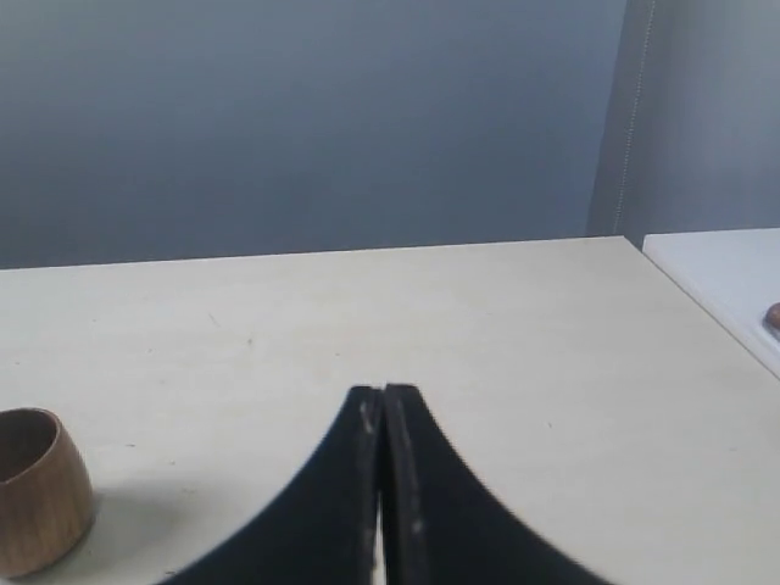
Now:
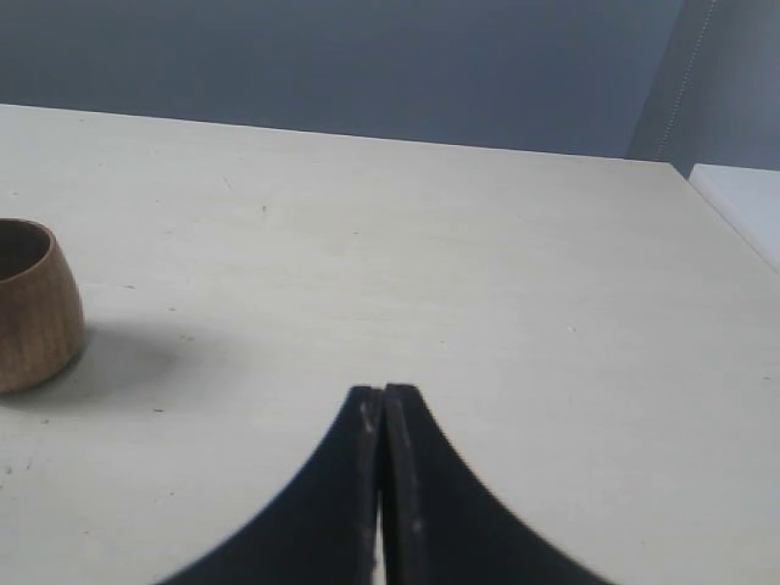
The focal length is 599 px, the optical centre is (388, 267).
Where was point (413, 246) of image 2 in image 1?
[393, 360]
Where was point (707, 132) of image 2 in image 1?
[659, 192]
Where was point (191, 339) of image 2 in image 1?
[193, 491]
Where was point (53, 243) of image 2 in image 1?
[59, 428]
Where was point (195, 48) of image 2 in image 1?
[173, 185]
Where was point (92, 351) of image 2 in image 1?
[101, 519]
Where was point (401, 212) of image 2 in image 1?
[378, 325]
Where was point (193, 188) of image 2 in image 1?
[182, 331]
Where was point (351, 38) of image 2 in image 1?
[316, 156]
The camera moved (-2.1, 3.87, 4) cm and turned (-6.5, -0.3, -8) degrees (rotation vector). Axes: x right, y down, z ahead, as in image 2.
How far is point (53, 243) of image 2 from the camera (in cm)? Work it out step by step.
Same point in image 1: (59, 428)
Lens distortion: small
Without the rotation = (59, 428) rotated by (6.5, 0.3, 8) degrees = (55, 311)
Parallax in y = 311 - 243 = 68 px
Pixels from centre = 311 - 267 = 44 px
Depth = (focal length * move down - pixels from centre * move ahead) / parallax = (599 * 3.87 - 44 * 4) / 68 = (2318.13 - 176) / 68 = 2142.13 / 68 = 31.5 cm
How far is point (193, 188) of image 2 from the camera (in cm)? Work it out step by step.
Same point in image 1: (182, 331)
Lens distortion: small
Without the rotation = (182, 331) rotated by (6.5, 0.3, 8) degrees = (184, 234)
Parallax in y = 234 - 188 = 46 px
Pixels from centre = 234 - 267 = -33 px
Depth = (focal length * move down - pixels from centre * move ahead) / parallax = (599 * 3.87 - (-33) * 4) / 46 = (2318.13 - (-132)) / 46 = 2450.13 / 46 = 53.3 cm
